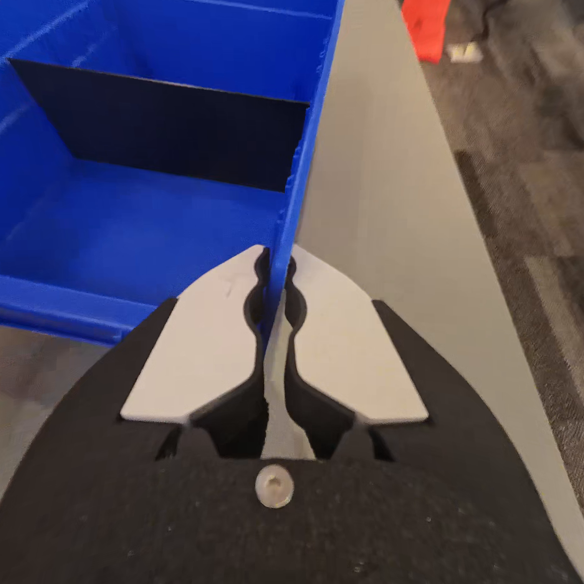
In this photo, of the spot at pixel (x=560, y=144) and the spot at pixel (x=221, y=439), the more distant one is the spot at pixel (x=560, y=144).
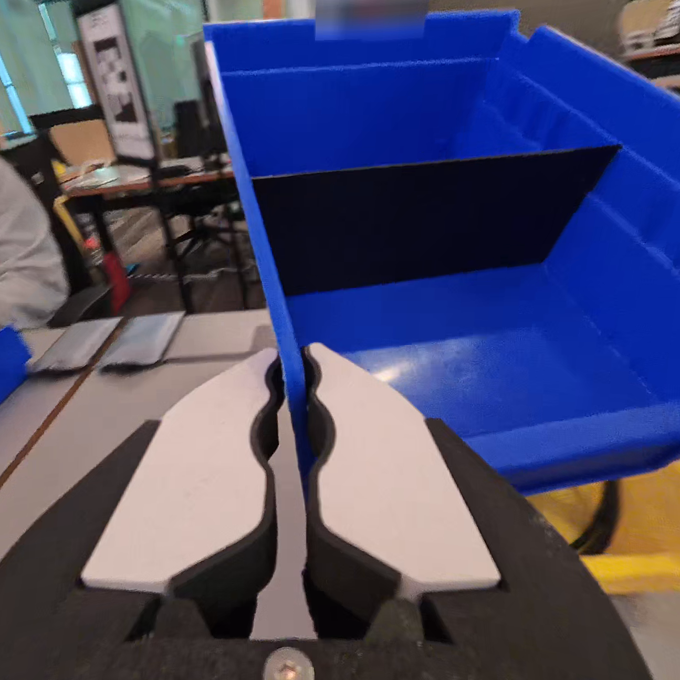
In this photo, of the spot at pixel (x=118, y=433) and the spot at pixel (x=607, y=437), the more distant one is the spot at pixel (x=118, y=433).
